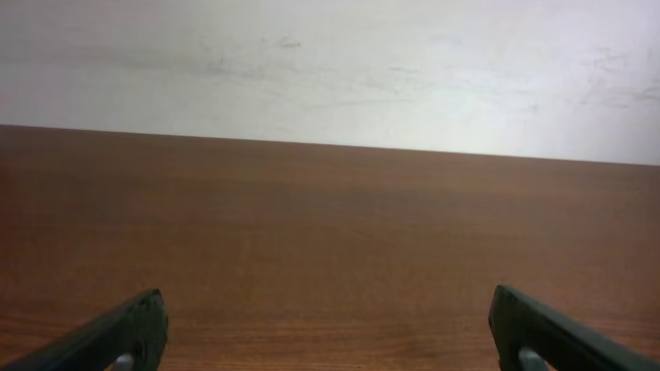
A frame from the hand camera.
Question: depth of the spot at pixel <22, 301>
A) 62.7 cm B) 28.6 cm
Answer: B) 28.6 cm

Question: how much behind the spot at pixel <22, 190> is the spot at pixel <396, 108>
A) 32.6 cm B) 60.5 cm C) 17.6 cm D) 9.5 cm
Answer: C) 17.6 cm

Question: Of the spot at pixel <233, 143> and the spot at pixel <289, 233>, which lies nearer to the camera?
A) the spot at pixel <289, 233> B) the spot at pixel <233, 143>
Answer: A) the spot at pixel <289, 233>

